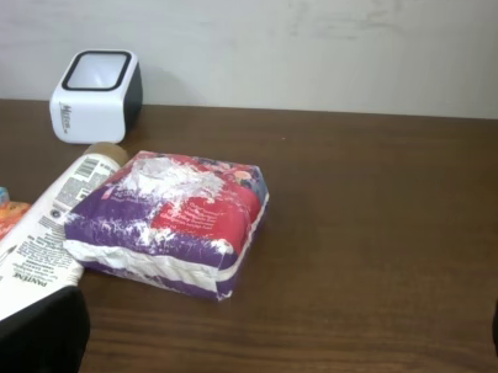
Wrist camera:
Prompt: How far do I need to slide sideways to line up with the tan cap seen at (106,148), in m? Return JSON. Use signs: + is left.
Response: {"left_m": 0.183}

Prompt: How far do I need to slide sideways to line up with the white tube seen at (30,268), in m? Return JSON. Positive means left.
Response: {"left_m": 0.178}

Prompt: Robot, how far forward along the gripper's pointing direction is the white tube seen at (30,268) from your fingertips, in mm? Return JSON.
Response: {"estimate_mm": 147}

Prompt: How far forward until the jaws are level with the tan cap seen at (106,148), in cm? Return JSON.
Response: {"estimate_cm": 30.1}

